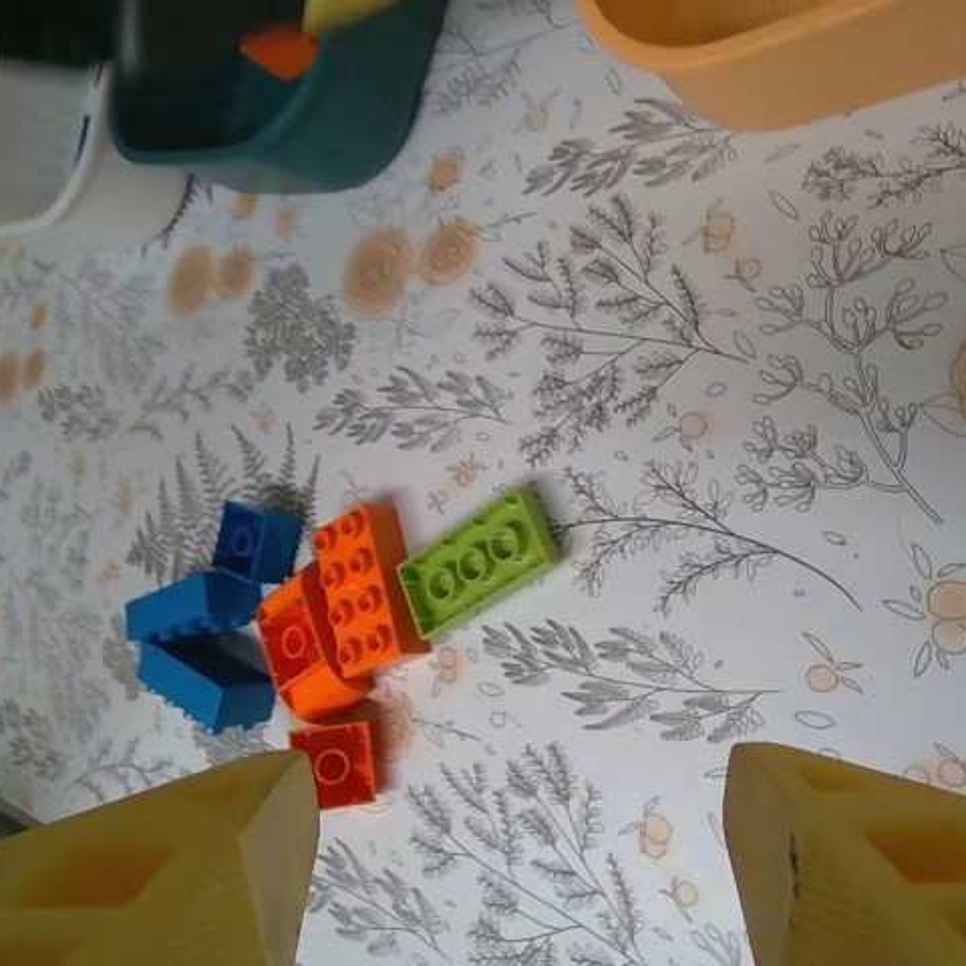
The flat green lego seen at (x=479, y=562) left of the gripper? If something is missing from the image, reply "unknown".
Yes.
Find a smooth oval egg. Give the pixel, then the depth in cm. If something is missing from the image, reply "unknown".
unknown
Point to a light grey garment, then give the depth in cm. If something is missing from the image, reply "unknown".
unknown
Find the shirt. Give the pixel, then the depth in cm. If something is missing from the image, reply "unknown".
unknown
